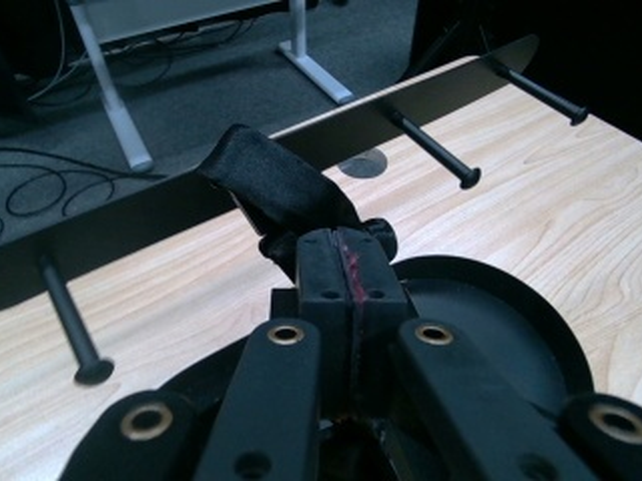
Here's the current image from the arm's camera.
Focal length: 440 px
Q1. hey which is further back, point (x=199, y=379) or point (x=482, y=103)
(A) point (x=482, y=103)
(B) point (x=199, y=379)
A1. A

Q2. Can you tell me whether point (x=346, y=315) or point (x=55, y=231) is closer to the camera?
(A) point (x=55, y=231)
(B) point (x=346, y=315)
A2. B

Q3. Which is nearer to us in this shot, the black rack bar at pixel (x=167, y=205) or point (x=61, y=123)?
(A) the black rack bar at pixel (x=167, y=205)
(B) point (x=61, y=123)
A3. A

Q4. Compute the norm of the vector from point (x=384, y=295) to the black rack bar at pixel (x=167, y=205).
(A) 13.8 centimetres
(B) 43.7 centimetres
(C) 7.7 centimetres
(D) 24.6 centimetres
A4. C

